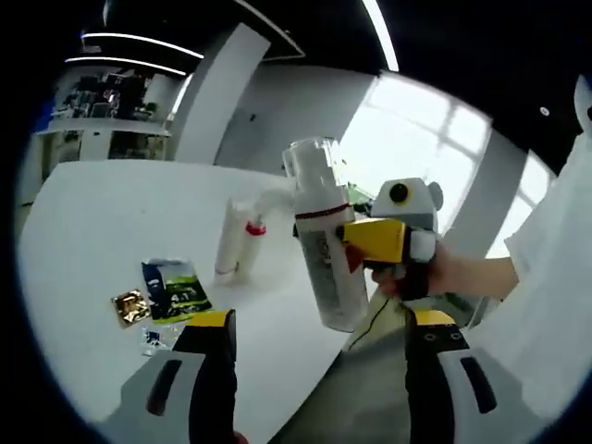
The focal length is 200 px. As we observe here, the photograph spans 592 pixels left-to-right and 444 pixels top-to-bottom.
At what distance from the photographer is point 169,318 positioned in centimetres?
22.3

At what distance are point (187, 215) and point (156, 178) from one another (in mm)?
334

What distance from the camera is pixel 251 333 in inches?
11.31

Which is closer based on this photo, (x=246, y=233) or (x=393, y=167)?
(x=246, y=233)

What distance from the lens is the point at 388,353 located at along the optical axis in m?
0.249

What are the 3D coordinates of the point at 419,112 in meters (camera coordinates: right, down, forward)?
(1.304, -1.441, 1.877)

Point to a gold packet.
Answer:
[129,308]

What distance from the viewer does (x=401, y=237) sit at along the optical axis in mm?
111

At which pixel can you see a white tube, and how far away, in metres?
[227,239], 0.313 metres

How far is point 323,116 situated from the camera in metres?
2.394

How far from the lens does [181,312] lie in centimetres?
24.7

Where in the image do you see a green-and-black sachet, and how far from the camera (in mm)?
(174,289), 275 mm

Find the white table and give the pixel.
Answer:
[111, 213]

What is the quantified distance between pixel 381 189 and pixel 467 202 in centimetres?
224.7

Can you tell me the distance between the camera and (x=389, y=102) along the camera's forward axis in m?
2.016

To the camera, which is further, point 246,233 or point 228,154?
point 228,154

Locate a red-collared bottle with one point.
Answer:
(250, 245)

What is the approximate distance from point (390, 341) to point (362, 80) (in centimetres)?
294.6

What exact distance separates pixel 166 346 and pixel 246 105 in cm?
362.9

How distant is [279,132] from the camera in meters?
2.672

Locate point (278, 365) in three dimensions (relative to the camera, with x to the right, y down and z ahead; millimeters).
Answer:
(-57, 218, 251)

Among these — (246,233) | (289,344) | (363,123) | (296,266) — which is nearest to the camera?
(289,344)
